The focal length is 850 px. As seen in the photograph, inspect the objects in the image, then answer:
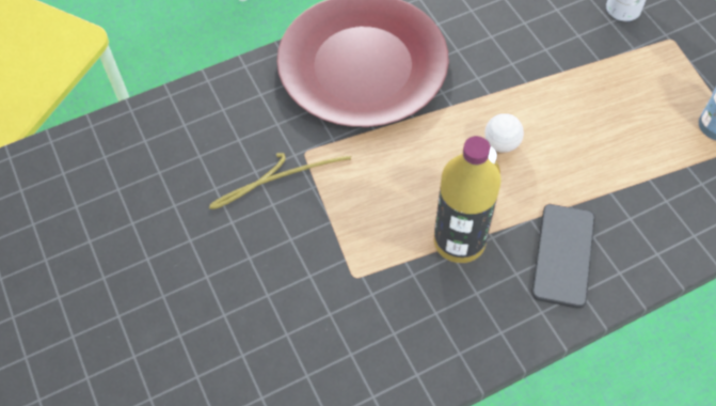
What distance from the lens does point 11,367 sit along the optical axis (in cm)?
104.3

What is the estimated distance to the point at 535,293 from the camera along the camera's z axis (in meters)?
1.071

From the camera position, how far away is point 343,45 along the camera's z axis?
50.60 inches

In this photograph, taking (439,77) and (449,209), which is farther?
(439,77)

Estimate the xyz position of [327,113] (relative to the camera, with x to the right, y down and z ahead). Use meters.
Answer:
(-0.044, -0.126, 1.205)

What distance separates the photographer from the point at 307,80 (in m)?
1.246

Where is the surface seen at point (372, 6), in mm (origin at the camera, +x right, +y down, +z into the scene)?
(23, -301, 1309)

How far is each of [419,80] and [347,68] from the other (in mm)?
110

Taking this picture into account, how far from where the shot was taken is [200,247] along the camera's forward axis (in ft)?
3.679

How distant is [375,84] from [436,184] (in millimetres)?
188

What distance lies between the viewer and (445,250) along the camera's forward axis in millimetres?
1089

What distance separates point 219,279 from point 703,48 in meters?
0.794

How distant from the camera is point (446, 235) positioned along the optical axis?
105.7 cm

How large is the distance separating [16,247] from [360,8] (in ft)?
1.985

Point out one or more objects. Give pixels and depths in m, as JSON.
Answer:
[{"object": "bottle", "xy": [466, 202], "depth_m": 0.972}, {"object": "plate", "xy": [363, 59], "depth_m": 1.271}]

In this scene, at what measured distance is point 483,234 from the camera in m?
1.054

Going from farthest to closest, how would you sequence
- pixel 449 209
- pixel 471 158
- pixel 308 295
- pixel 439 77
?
pixel 439 77
pixel 308 295
pixel 449 209
pixel 471 158
